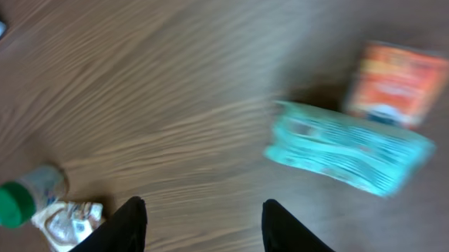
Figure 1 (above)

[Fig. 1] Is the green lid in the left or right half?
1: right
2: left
2
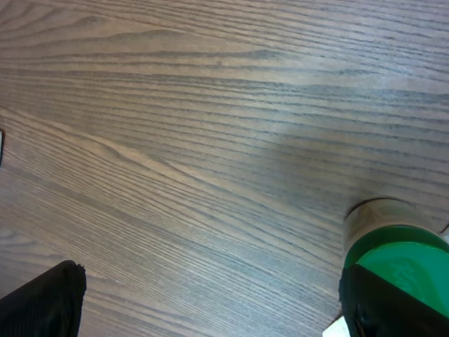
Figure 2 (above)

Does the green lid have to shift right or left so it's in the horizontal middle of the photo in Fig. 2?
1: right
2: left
2
